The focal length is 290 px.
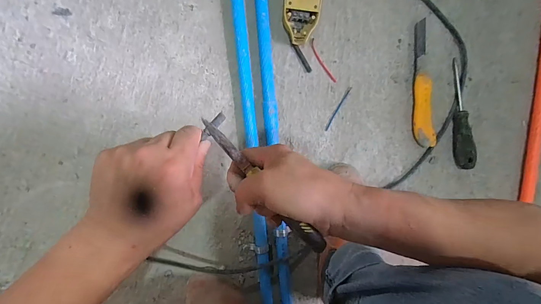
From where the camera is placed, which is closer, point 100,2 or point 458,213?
point 458,213

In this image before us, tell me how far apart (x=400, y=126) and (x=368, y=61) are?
0.134 metres

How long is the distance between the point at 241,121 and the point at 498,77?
1.606 feet

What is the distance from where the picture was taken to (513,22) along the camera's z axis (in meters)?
0.548

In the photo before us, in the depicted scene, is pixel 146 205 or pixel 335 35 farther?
pixel 335 35

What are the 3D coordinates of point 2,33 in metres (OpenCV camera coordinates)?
(-0.399, -0.176, 0.437)

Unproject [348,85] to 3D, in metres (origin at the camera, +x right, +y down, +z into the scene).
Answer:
(0.138, -0.118, 0.523)

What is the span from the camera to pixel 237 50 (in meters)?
0.475

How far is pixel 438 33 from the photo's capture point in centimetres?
53.1

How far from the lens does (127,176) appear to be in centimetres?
22.4

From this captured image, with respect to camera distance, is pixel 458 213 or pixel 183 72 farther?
pixel 183 72

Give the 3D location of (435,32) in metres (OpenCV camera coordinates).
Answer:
(0.298, -0.215, 0.529)

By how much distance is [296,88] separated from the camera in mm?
512

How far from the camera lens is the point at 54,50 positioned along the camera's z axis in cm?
45.0

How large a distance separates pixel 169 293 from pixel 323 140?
37.9 centimetres

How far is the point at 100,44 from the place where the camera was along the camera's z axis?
0.459 m

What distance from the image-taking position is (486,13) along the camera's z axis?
0.546m

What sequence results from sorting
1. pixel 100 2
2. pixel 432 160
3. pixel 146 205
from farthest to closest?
pixel 432 160 > pixel 100 2 > pixel 146 205

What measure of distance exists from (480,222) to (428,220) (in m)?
0.039

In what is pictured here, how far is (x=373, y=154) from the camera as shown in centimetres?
54.5

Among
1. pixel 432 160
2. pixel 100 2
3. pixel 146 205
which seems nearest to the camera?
pixel 146 205

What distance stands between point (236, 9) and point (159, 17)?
12.3 centimetres

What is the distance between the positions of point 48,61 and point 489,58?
2.498 feet
